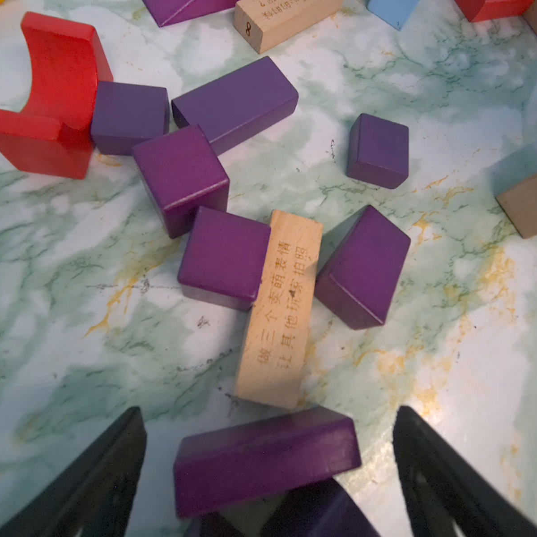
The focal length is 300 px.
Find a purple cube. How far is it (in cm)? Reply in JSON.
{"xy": [357, 278], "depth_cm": 12.9}
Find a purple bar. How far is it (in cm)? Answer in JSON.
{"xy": [241, 103], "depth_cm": 15.3}
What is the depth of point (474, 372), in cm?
14.8
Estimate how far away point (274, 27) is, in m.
0.18
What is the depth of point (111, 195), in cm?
14.0
